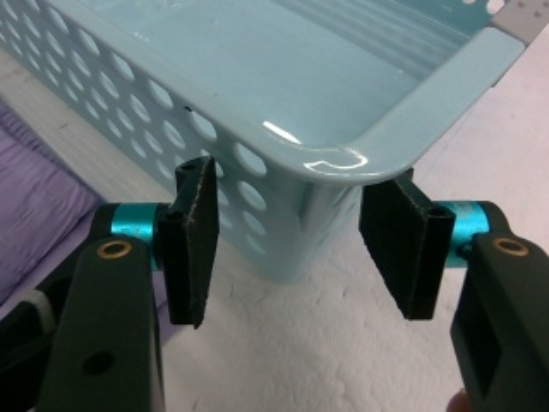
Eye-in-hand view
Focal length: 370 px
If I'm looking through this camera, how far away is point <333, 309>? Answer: Around 0.136 m.
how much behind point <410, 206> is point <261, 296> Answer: It's 0.054 m farther away.
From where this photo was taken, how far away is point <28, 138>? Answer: I'd say 0.159 m.
